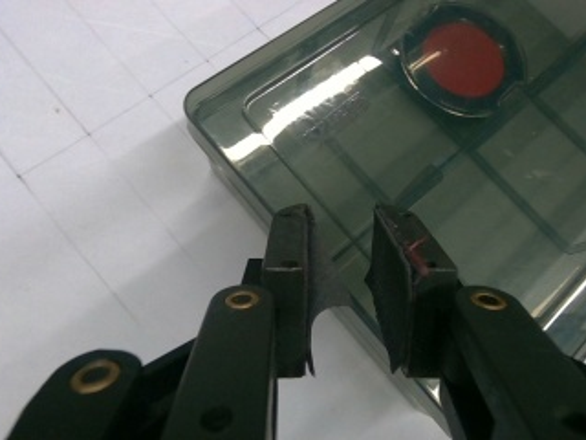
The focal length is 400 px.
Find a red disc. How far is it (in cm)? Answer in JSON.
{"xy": [462, 52], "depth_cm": 18.4}
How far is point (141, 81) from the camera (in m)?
0.172
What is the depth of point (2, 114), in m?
0.160
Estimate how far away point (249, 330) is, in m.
0.065
